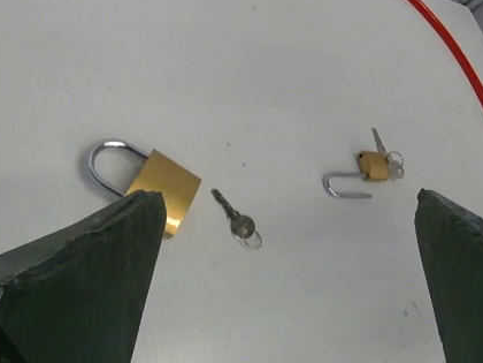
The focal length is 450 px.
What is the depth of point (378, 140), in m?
0.482
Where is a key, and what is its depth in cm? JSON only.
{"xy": [244, 231], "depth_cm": 33.1}
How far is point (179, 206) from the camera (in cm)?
29.1
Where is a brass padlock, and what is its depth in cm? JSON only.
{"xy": [162, 175], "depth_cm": 29.3}
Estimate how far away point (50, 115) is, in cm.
28.5
